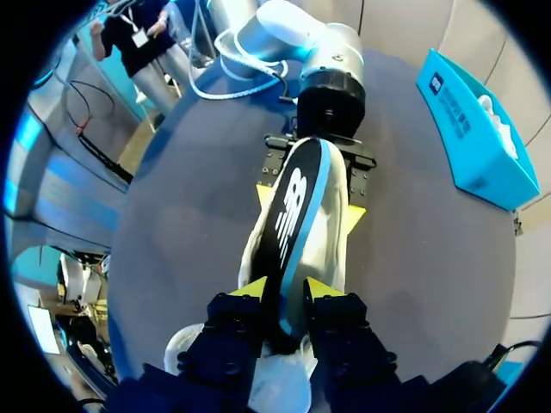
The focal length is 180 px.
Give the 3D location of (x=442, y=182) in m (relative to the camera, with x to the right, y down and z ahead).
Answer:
(0.278, -0.052, 0.234)

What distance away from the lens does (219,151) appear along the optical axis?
272 millimetres

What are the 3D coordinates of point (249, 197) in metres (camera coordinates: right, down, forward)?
(-0.053, -0.019, 0.243)

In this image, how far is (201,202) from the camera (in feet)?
0.805

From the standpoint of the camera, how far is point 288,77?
0.334 meters

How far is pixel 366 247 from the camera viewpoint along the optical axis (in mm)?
213

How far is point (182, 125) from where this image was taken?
0.305m

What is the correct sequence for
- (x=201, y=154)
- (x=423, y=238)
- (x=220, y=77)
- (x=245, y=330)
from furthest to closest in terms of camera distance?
(x=220, y=77), (x=201, y=154), (x=423, y=238), (x=245, y=330)

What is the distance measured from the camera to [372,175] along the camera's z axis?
0.244 metres

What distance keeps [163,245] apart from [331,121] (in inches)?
11.15

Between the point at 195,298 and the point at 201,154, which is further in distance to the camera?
the point at 201,154

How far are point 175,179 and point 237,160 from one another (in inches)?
4.58

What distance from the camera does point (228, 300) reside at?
8.4 centimetres

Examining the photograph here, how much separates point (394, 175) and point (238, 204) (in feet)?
0.774

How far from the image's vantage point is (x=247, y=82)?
338 mm

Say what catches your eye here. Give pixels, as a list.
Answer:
- shoe (335, 233)
- insole (288, 207)

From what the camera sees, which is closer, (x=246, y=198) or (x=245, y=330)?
(x=245, y=330)

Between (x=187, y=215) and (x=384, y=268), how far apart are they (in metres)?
0.285
